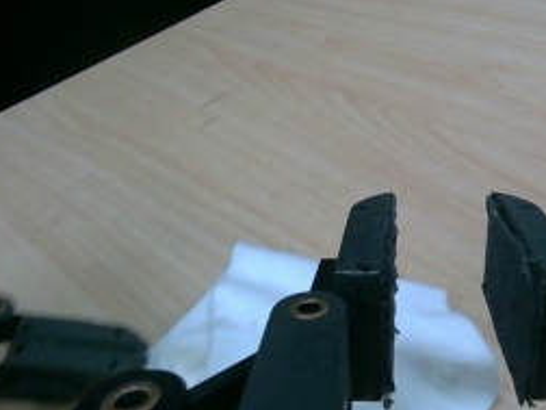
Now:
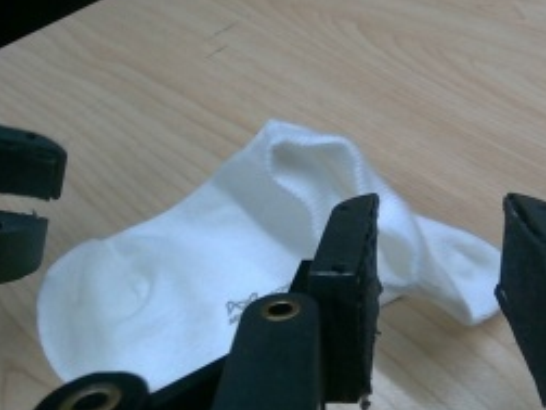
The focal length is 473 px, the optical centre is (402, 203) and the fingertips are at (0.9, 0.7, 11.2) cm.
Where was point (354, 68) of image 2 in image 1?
[344, 140]
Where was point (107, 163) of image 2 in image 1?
[99, 243]
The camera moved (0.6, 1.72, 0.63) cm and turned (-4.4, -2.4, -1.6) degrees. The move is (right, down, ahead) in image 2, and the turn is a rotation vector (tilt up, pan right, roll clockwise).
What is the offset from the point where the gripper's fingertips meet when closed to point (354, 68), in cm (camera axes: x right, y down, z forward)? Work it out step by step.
In image 1: (344, 140)
Lens distortion: small
Without the rotation = (344, 140) rotated by (4.4, 2.4, 1.6) degrees = (366, 102)
Shift in y = 102 - 68 = 34 px
Pixels from centre = 102 - 203 = -101 px
Depth = (focal length × move down - pixels from centre × move ahead) / shift = (473 × 1.72 - (-101) × 0.63) / 34 = (813.56 - (-63.63)) / 34 = 877.19 / 34 = 25.8 cm
Right of the camera = (x - centre x) × depth / focal length = (354 - 402) × 25.8 / 473 = -2.6 cm
Down from the camera = (y - centre y) × depth / focal length = (68 - 203) × 25.8 / 473 = -7.4 cm
Offset = (right, down, depth) - fingertips = (-2.6, -7.4, 25.8) - (0.9, 0.7, 11.2) = (-3.5, -8.1, 14.6) cm
Is that point where the fingertips would close? no
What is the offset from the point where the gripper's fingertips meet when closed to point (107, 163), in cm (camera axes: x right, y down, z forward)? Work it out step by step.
In image 1: (99, 243)
Lens distortion: small
Without the rotation = (99, 243) rotated by (4.4, 2.4, 1.6) degrees = (127, 198)
Shift in y = 198 - 163 = 35 px
Pixels from centre = 198 - 203 = -5 px
Depth = (focal length × move down - pixels from centre × move ahead) / shift = (473 × 1.72 - (-5) × 0.63) / 35 = (813.56 - (-3.15)) / 35 = 816.71 / 35 = 23.3 cm
Right of the camera ≈ -14.7 cm
Down from the camera ≈ -2.0 cm
Offset = (right, down, depth) - fingertips = (-14.7, -2.0, 23.3) - (0.9, 0.7, 11.2) = (-15.6, -2.7, 12.1) cm
Is that point where the fingertips would close? no
